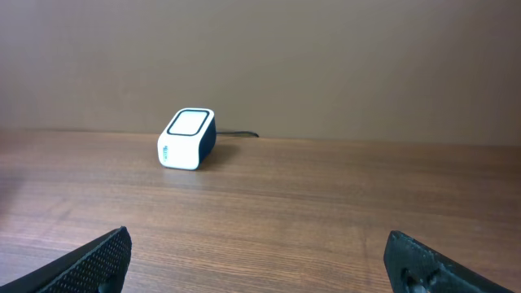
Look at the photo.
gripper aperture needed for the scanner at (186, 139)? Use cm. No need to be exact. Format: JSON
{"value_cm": 11}
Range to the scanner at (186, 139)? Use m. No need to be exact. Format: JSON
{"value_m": 0.50}
